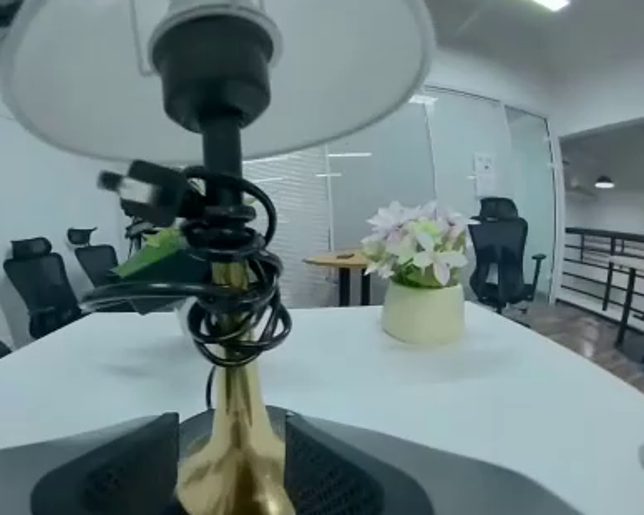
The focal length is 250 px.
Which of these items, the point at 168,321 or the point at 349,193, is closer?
the point at 168,321

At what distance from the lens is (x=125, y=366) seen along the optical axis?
223mm

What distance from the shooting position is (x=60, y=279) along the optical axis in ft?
3.83

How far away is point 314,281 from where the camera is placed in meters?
2.38

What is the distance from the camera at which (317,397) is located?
21.3cm

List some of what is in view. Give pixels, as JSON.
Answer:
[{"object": "gold stem", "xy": [236, 449]}, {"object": "black cord", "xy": [228, 303]}]

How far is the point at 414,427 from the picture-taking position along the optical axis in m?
0.18

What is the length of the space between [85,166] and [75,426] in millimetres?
2757

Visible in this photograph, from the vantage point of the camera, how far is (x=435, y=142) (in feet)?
8.03

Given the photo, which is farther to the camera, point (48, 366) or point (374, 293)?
point (374, 293)

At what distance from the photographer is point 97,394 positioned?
161mm

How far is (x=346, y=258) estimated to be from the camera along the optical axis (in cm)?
167.9

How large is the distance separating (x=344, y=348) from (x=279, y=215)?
206.6 centimetres

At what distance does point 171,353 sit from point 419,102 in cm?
292.5

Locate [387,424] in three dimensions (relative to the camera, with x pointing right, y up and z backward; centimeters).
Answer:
(6.0, -13.0, -18.2)

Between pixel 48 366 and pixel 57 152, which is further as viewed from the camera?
pixel 57 152

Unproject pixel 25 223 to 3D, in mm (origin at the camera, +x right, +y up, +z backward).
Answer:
(-2102, 377, -1025)

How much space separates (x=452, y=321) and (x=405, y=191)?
7.514 ft
